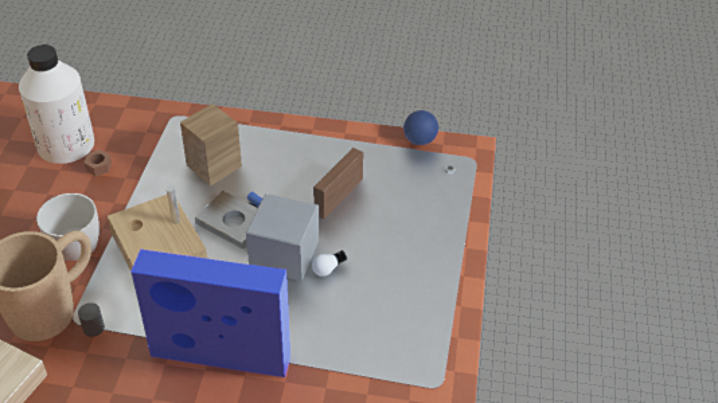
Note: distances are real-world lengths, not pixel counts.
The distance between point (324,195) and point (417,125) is 5.9 in.
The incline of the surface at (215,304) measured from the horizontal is 90°.
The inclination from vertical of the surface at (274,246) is 1°.
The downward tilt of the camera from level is 47°.
